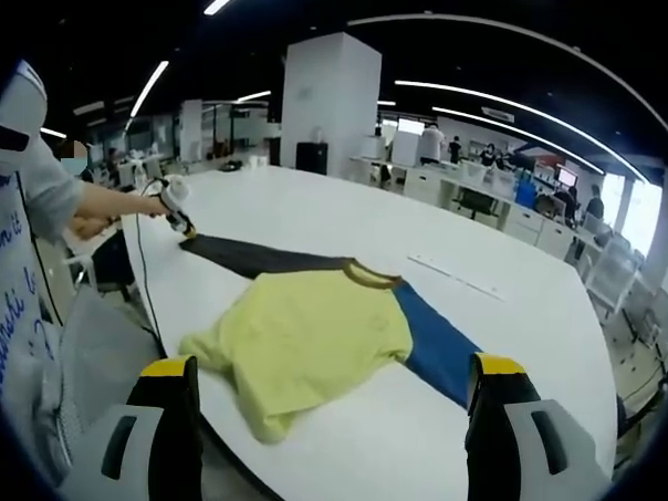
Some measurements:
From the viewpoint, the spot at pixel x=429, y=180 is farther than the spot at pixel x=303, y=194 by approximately 47.7 in.
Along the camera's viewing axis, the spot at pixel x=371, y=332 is 14.4 in out.
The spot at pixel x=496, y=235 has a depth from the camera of 33.3 in.
